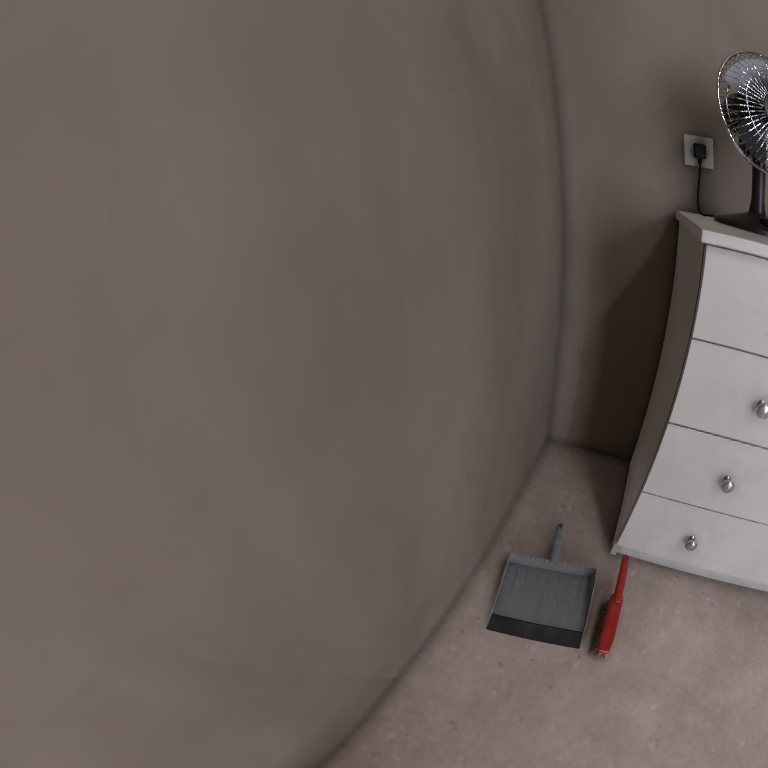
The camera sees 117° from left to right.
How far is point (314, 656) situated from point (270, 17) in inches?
25.09

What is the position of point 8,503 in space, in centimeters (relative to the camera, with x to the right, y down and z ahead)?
(-19.7, 6.3, 11.8)

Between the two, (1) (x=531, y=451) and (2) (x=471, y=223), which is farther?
(1) (x=531, y=451)

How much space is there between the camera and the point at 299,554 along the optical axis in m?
0.322

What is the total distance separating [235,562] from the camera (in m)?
0.260

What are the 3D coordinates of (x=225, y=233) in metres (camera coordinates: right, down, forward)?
(-0.097, -0.092, 0.202)

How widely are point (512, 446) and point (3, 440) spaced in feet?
3.045

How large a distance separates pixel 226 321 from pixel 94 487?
13.1 centimetres

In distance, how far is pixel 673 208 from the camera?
0.702 meters

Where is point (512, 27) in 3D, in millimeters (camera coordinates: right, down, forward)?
(252, -698, 465)

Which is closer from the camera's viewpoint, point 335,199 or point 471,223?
point 335,199

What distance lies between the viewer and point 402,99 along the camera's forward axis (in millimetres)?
294

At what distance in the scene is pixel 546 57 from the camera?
65.3cm

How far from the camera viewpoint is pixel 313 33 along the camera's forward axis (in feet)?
0.640

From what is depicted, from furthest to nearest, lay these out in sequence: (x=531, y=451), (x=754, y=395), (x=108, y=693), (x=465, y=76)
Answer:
(x=531, y=451) > (x=754, y=395) > (x=465, y=76) > (x=108, y=693)

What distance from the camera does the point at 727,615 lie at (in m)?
0.552

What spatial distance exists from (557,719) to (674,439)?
65.0 cm

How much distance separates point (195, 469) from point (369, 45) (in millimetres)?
377

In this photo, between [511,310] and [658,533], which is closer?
[511,310]

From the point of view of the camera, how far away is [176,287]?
0.186m

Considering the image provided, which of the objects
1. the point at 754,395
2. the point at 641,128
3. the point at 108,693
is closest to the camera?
the point at 108,693

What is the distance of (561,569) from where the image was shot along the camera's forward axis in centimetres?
83.7

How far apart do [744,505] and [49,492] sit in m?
1.074
